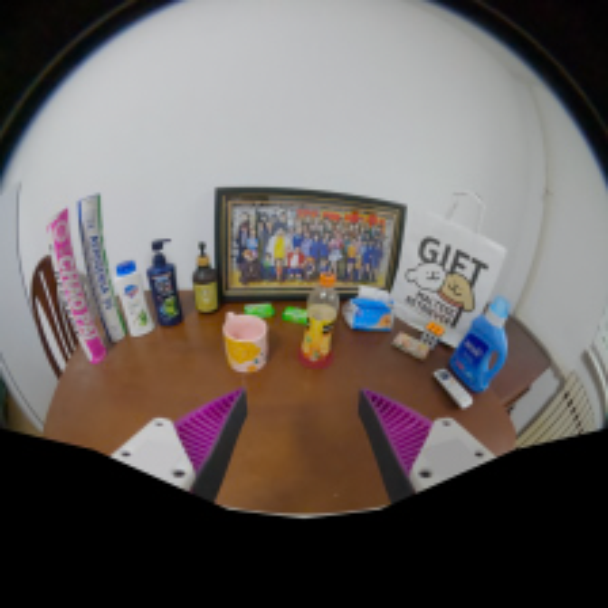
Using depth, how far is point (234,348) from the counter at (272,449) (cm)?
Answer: Roughly 21.3 cm in a straight line.
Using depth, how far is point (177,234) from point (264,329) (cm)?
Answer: Roughly 47.3 cm in a straight line.
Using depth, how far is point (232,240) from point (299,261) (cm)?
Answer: Roughly 22.1 cm in a straight line.
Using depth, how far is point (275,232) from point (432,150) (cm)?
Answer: Roughly 69.6 cm in a straight line.
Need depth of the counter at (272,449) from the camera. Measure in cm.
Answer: That's 34.8 cm.
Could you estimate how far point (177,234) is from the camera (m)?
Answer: Roughly 0.684 m from the viewpoint.
